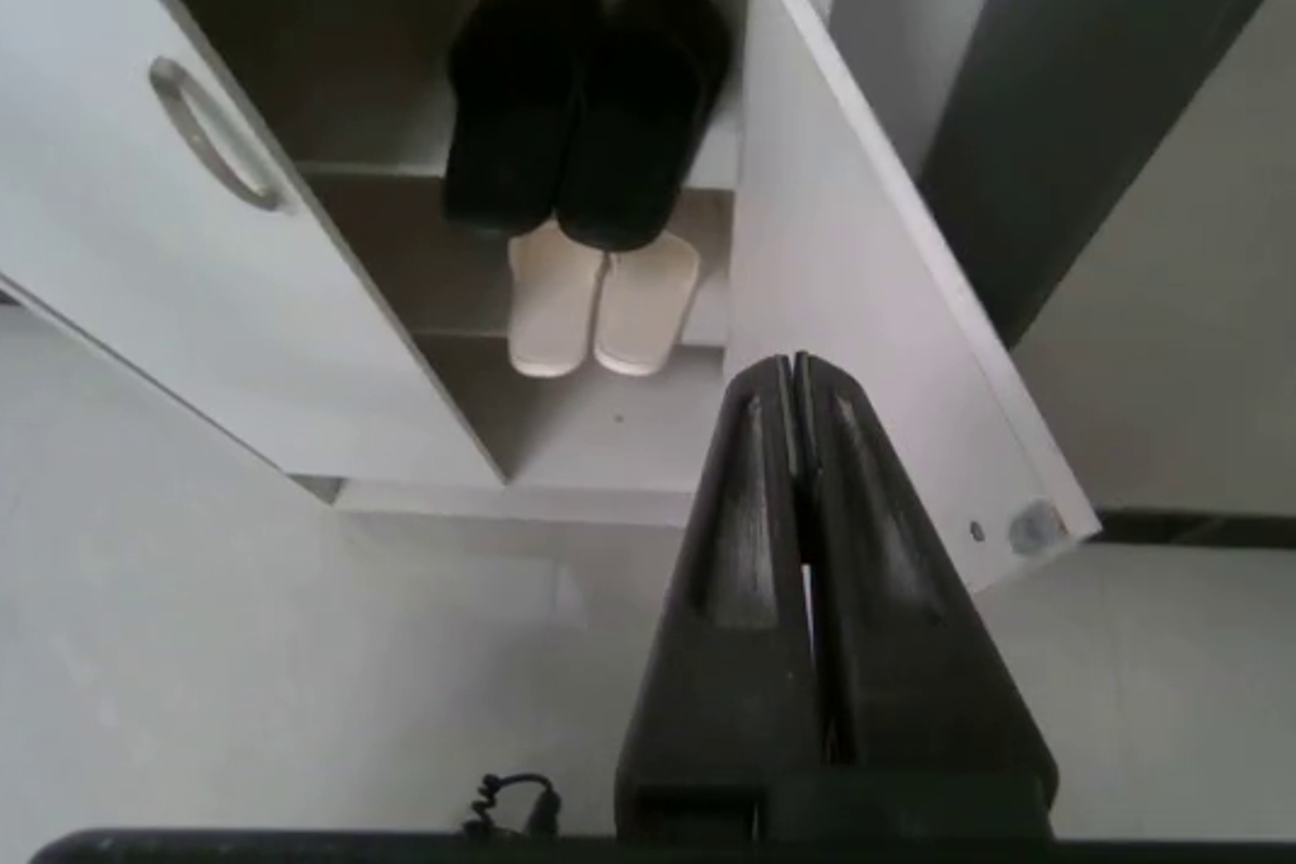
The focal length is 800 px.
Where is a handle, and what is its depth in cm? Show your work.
Pixel: (171, 78)
Edges: (154, 61), (262, 210)
Size in the image = √((262 − 154)² + (210 − 61)²) = 184 px
True size ≈ 9.3 cm
Distance from the camera = focal length × true size ÷ size in the image = 800 × 9.3 ÷ 184 = 40.4 cm
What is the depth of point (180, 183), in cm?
44.9
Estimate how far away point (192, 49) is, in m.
0.373
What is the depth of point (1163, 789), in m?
1.028
